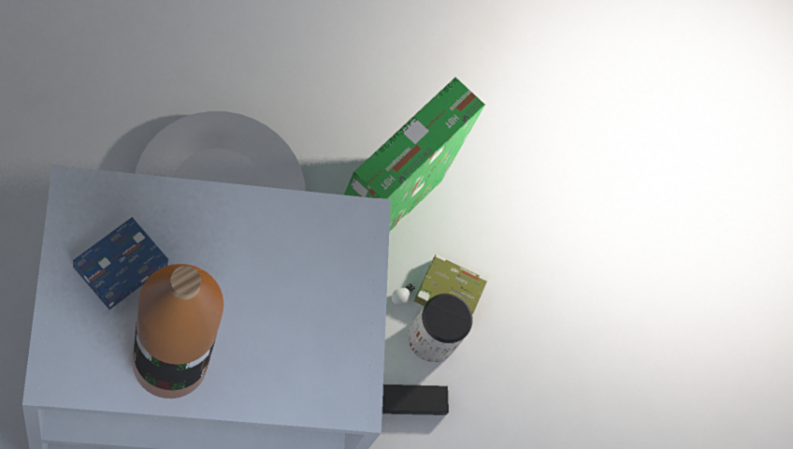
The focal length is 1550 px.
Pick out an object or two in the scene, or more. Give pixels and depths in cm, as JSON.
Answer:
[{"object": "bulb", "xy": [402, 295], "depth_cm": 229.1}]

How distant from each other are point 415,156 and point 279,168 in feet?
1.070

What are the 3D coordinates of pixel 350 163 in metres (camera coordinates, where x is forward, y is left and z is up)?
(2.375, 0.071, 0.094)

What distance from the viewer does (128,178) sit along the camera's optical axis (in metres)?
1.896

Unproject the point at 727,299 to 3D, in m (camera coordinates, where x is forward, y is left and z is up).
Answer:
(2.413, -0.513, -0.117)

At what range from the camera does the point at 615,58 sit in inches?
99.44

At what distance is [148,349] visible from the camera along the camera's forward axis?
1657 mm

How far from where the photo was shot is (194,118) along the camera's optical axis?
233.2 cm

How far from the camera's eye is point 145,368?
1.729 metres

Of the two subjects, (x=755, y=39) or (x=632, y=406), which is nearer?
(x=632, y=406)

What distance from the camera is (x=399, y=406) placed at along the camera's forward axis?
88.05 inches

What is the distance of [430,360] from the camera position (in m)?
2.278

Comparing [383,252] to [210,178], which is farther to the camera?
[210,178]

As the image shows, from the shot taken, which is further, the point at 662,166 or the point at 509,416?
the point at 662,166

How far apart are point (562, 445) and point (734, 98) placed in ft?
2.185

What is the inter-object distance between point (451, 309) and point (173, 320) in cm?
70.1

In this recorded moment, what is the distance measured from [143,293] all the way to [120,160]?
741mm

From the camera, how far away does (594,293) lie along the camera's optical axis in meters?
2.376
